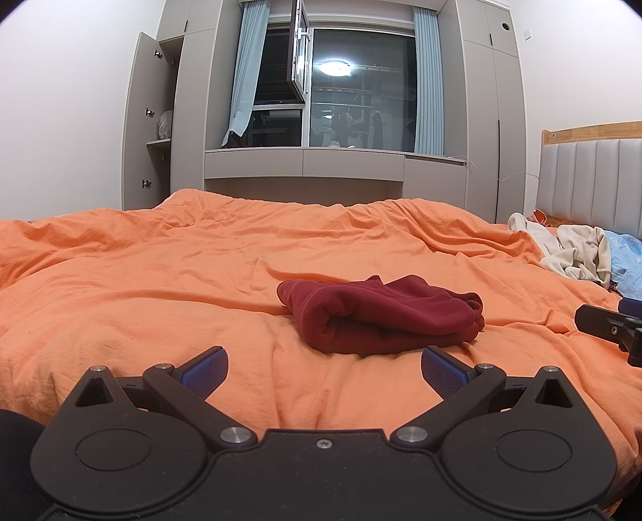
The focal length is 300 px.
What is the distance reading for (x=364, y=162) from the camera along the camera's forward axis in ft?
6.104

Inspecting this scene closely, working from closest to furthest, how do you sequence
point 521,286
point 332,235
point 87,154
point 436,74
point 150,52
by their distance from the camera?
1. point 521,286
2. point 332,235
3. point 87,154
4. point 150,52
5. point 436,74

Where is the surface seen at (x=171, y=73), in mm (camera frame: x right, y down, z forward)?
(-1318, -1742, 1892)

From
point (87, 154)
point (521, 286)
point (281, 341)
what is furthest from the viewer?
point (87, 154)

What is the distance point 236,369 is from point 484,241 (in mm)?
967

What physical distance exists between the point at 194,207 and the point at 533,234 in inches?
56.48

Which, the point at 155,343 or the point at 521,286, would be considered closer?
the point at 155,343

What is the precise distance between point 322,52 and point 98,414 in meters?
3.162

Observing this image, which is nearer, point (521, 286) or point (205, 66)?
point (521, 286)

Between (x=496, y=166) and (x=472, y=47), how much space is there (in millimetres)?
988

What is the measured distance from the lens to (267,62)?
2168 mm

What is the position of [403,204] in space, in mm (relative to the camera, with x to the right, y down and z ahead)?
(296, -272, 1090)

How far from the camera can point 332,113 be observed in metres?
2.532

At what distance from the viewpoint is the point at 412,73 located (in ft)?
7.839

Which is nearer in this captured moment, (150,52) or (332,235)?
(332,235)

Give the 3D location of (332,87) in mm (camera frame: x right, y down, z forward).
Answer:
(68, -1803, 2453)

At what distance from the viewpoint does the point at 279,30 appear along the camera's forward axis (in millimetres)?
2073

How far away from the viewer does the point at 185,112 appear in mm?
1744

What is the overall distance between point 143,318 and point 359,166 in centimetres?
184.7

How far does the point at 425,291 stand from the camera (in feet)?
1.471

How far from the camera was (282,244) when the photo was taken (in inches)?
34.93

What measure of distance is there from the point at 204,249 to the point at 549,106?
89.44 inches

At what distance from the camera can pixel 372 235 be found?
39.68 inches
